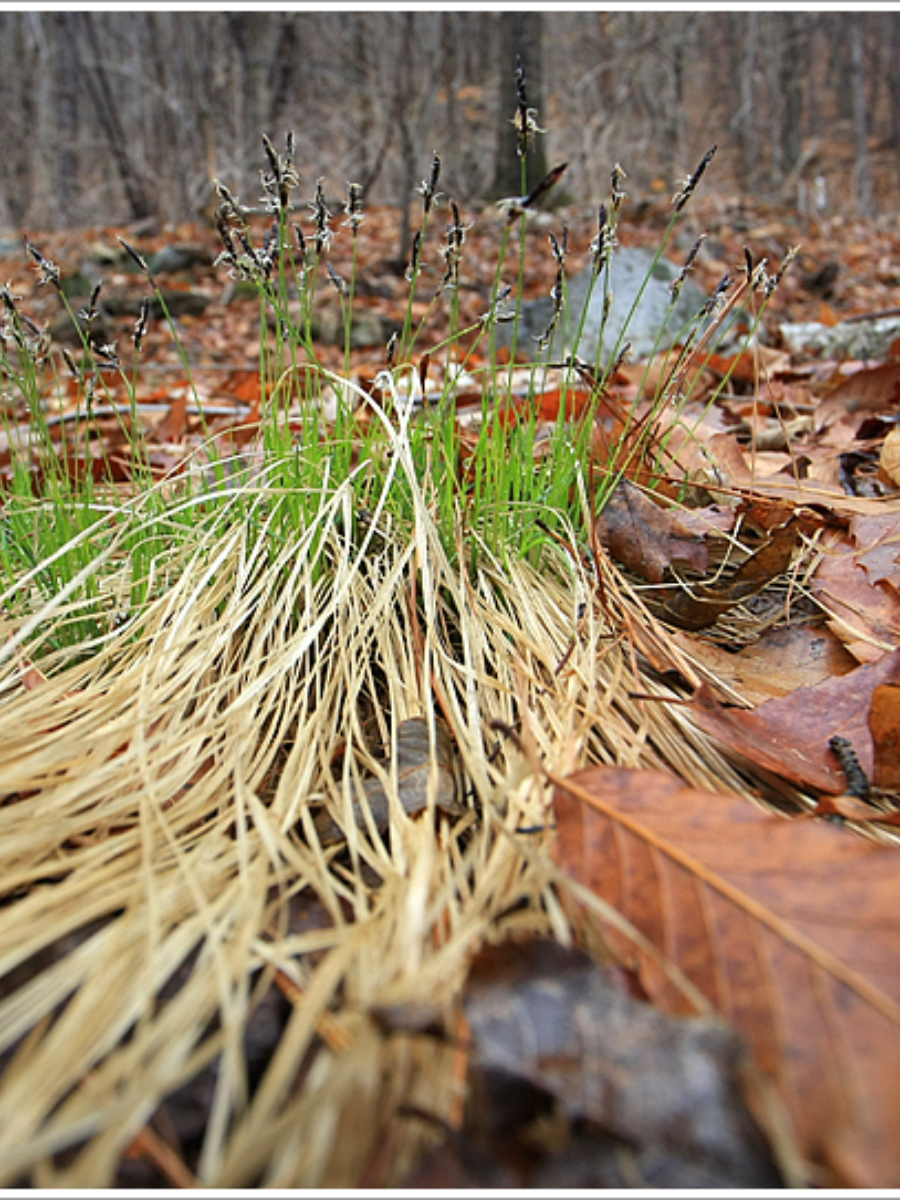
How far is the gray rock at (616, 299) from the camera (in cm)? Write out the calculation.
Edge pixels: (521, 356), (693, 277)
Real size ≈ 27.5 cm
Apparent size = √((693 - 521)² + (356 - 277)²) = 189 px
Focal length ≈ 890 px
Distance = focal length × real size / apparent size = 890 × 27.5 / 189 = 129.5 cm
